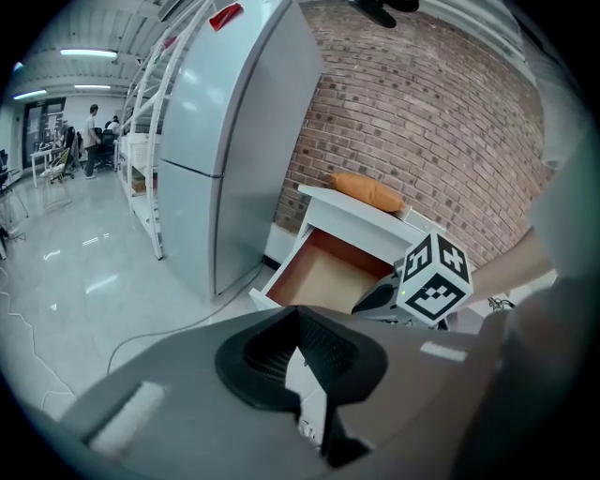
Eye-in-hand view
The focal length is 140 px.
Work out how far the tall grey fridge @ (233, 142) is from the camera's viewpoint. 40.2 cm.
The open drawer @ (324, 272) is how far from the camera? 44.6 cm.
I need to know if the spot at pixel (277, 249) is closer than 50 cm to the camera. Nope.
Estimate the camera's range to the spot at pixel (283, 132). 61.6 cm.
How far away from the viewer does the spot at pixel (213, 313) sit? 68.9 cm.
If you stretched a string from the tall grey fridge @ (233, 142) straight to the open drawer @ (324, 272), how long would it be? 53.2 cm.
